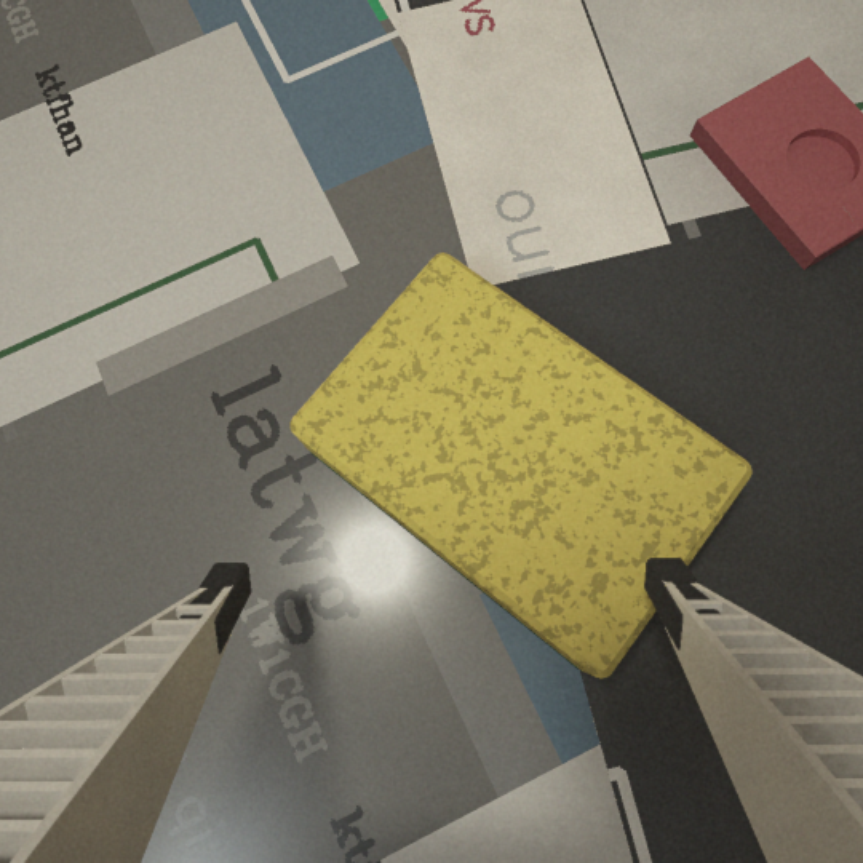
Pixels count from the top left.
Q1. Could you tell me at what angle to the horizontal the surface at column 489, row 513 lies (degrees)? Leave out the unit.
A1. 0

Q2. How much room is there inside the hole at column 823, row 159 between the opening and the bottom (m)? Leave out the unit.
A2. 0.004

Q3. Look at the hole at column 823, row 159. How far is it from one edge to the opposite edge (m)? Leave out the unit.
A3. 0.023

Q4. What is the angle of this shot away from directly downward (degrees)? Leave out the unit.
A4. 16

